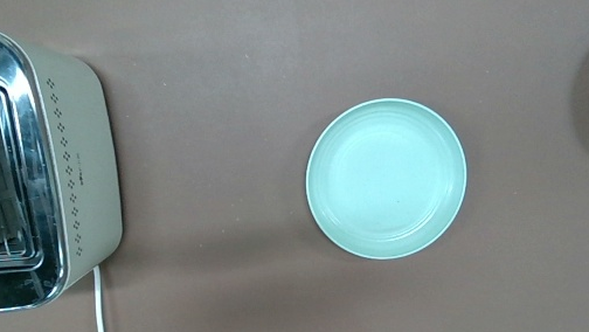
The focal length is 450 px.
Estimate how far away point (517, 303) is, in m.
0.619
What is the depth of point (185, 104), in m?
0.556
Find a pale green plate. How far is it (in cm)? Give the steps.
Location: (386, 179)
Edge pixels: (306, 178), (466, 178)
Size in the image = 466 − 306 = 160 px
Actual size ≈ 20.0 cm
Distance from the camera = focal length × actual size ÷ size in the image = 450 × 20.0 ÷ 160 = 56.2 cm
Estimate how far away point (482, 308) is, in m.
0.620
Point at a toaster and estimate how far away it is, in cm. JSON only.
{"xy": [81, 168], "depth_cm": 45.1}
